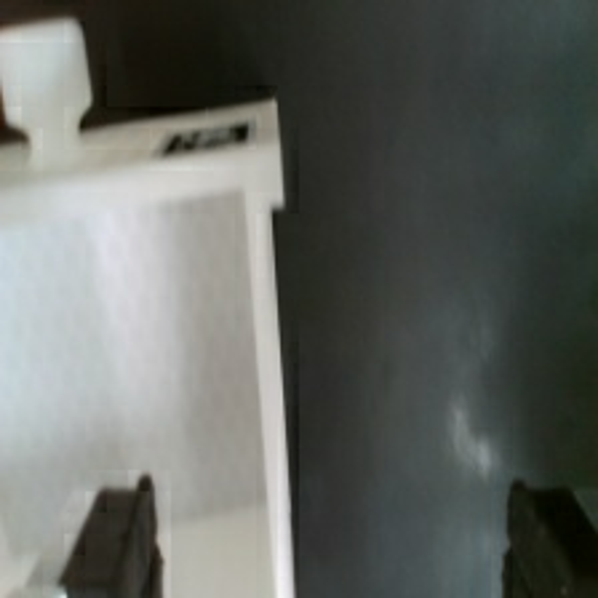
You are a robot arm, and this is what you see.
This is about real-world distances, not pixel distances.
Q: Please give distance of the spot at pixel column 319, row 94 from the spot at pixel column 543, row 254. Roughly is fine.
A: 8 centimeters
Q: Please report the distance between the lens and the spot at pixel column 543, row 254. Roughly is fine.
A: 15 centimeters
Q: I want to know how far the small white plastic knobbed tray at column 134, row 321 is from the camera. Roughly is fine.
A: 14 centimeters
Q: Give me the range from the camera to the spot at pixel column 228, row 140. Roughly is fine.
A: 10 centimeters
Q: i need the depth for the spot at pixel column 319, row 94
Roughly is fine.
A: 13 centimeters
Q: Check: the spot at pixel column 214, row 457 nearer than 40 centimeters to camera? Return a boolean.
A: True
